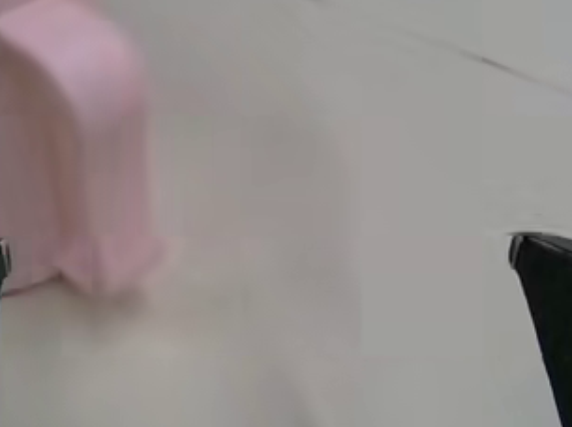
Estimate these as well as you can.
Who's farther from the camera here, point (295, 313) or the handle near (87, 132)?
Point (295, 313).
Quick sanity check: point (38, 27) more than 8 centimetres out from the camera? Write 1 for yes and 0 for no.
1
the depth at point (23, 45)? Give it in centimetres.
Approximately 14.3 centimetres.
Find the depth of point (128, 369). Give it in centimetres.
Somewhere near 18.7 centimetres.
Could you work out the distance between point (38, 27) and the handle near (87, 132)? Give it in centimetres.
My estimate is 2.3 centimetres.
